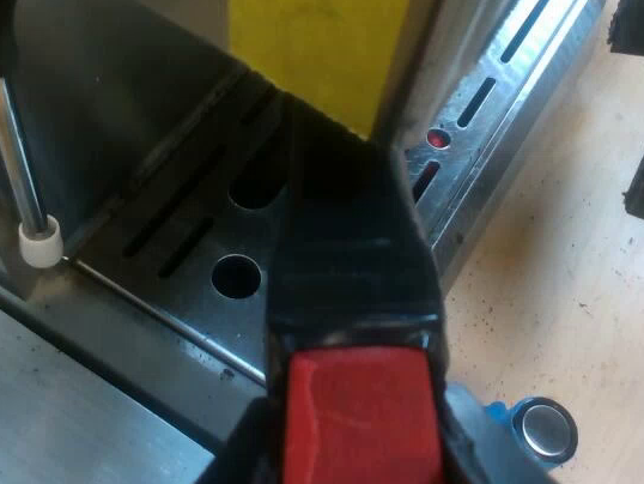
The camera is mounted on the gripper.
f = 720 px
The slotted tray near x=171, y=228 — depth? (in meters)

0.283 meters

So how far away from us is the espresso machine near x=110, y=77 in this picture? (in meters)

0.238 meters

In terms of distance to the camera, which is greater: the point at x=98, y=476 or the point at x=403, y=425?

the point at x=98, y=476

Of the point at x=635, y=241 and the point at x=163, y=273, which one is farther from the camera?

the point at x=635, y=241

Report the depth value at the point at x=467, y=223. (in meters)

0.313 meters

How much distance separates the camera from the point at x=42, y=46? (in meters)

0.199 meters

